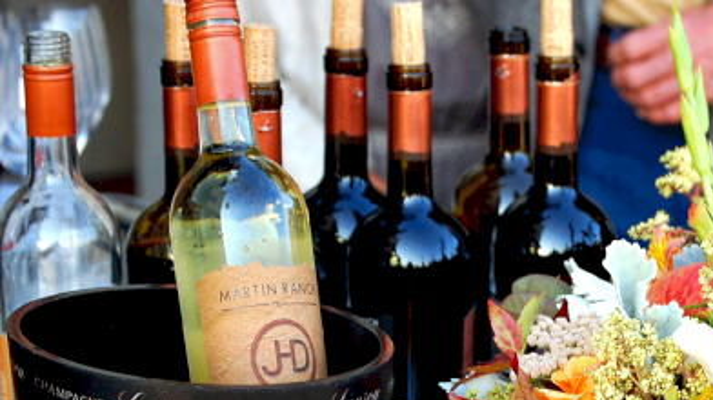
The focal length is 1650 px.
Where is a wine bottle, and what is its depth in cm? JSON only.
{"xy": [499, 162], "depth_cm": 118.8}
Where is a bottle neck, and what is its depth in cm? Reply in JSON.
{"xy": [220, 80], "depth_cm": 81.8}
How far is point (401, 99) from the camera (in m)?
0.98
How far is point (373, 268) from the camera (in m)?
0.99
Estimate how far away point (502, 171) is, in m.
1.18
